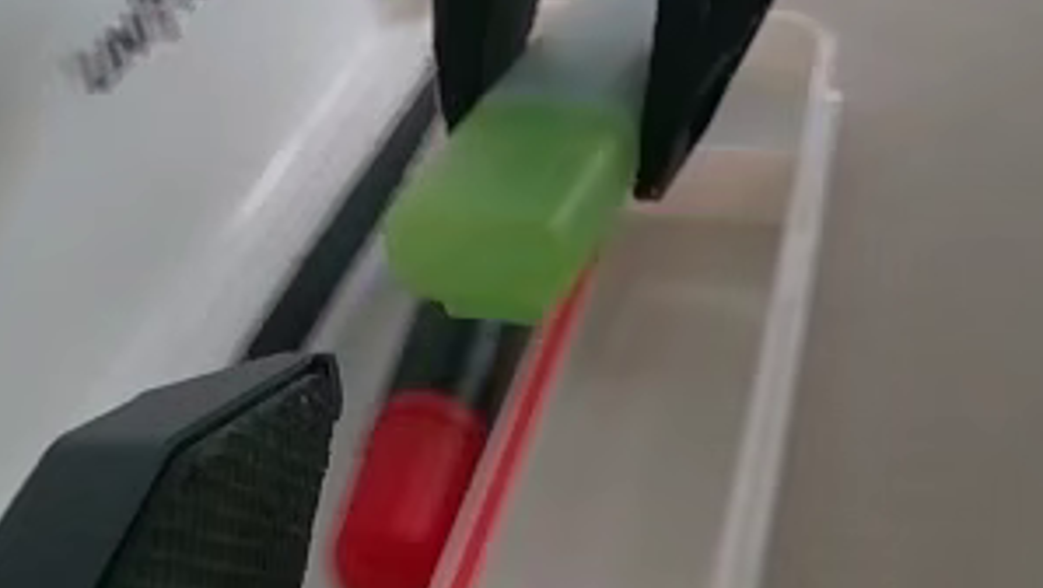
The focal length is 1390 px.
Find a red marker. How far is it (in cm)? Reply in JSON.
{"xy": [442, 397], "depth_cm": 20.3}
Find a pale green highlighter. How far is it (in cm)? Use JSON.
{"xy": [505, 215], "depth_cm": 19.0}
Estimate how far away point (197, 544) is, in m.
0.075
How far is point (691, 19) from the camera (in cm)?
20.2
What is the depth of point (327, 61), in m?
0.267
